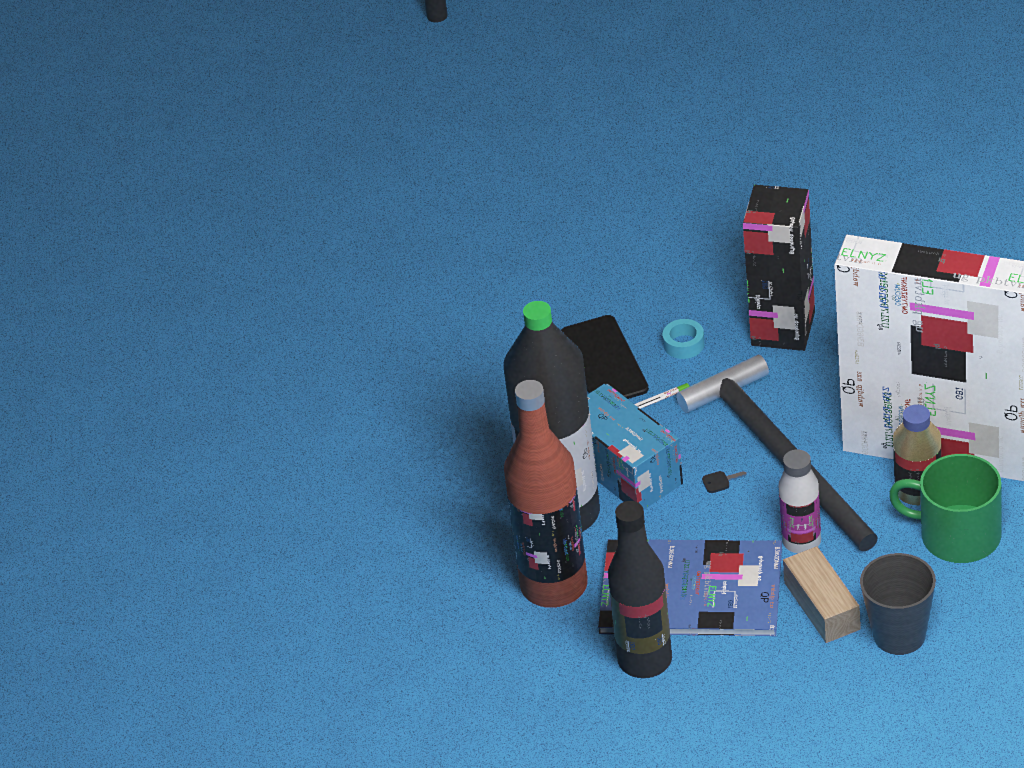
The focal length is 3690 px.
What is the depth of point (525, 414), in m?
3.913
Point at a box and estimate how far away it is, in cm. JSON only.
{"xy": [779, 267], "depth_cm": 425.6}
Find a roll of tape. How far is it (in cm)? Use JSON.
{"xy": [683, 347], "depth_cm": 433.9}
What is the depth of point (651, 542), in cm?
412.8
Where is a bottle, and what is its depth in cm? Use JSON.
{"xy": [638, 598], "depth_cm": 391.1}
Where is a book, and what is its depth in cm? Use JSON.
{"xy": [713, 586], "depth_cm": 407.1}
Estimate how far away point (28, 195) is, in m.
4.680
